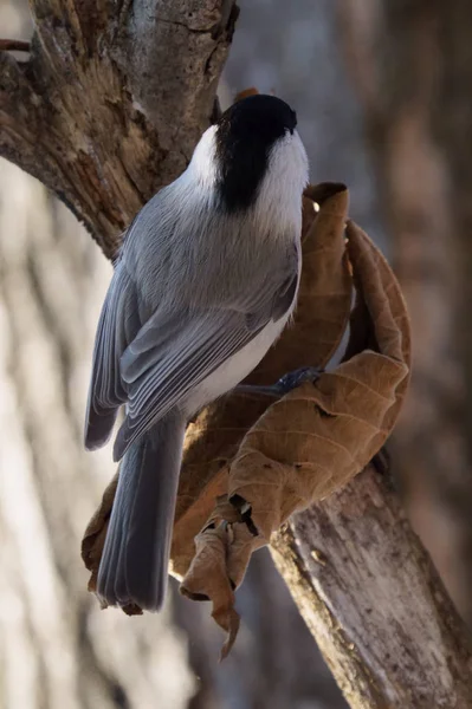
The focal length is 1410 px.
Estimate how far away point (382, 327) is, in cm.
31.7
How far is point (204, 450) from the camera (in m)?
0.323
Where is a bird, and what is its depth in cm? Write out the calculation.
Position in the image: (192, 322)
Edge pixels: (99, 598), (263, 95)
Size in the image = √((263 - 99)² + (598 - 95)²) = 529 px
Physical size ≈ 12.3 cm
Depth = focal length × physical size / size in the image = 1410 × 12.3 / 529 = 32.8 cm
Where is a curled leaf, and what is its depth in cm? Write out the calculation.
Position in the image: (324, 414)
Edge pixels: (228, 577), (399, 290)
Size in the image = √((399 - 228)² + (577 - 290)²) = 334 px
Physical size ≈ 7.2 cm
Depth = focal length × physical size / size in the image = 1410 × 7.2 / 334 = 30.4 cm
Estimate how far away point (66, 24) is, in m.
0.315
